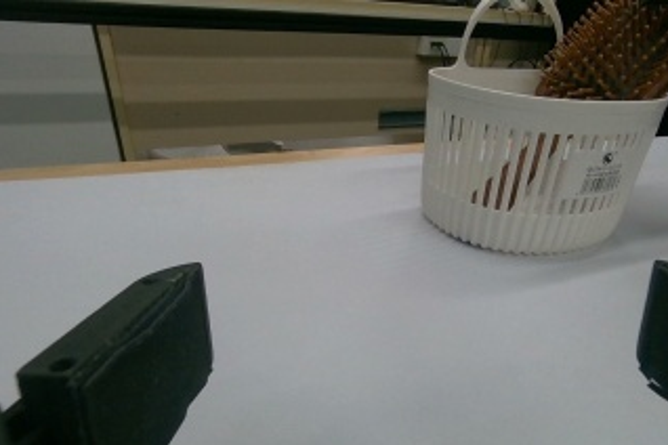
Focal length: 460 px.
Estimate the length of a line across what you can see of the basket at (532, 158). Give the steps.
True size ≈ 14.6 cm
Edge pixels: (430, 94), (626, 200)
Size in the image = √((626 − 430)² + (200 − 94)²) = 223 px
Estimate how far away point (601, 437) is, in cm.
17.7
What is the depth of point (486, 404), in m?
0.19
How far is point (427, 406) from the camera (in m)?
0.19
